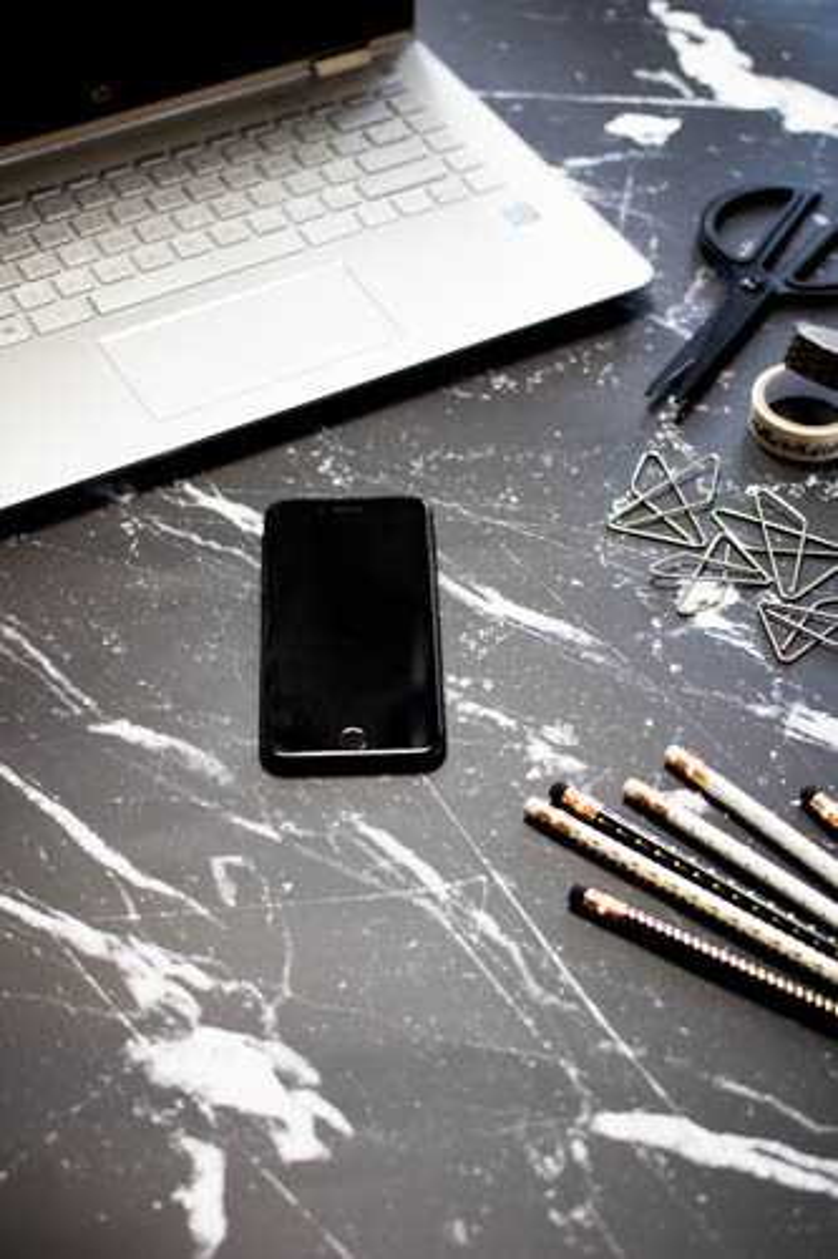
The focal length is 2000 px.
Question: Please work out how wide the black smartphone is. (Unit: cm) Round it.
Answer: 7

Question: Could a parallel gripper set to 4 centimeters close around the scissors blade at (713, 343)? Answer yes or no.
Answer: Yes

Question: Give the true size of the laptop key at (197, 270) along its longest axis. (Unit: cm) Round it.
Answer: 10

Question: From the camera, how far is the laptop key at (197, 270)? (Unit: cm) Round it.
Answer: 88

